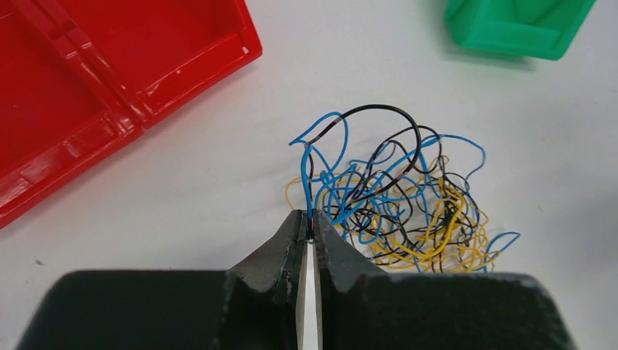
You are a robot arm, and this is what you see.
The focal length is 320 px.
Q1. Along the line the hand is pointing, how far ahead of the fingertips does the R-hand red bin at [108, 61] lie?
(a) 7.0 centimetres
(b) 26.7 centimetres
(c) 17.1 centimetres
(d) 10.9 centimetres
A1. (d) 10.9 centimetres

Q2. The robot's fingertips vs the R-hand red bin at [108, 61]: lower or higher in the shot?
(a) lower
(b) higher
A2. (a) lower

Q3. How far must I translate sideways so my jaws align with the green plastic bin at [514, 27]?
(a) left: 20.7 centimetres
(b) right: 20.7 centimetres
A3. (b) right: 20.7 centimetres

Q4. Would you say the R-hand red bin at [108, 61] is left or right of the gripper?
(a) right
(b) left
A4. (b) left

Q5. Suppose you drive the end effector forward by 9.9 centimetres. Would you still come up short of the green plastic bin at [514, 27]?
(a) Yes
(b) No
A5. (a) Yes

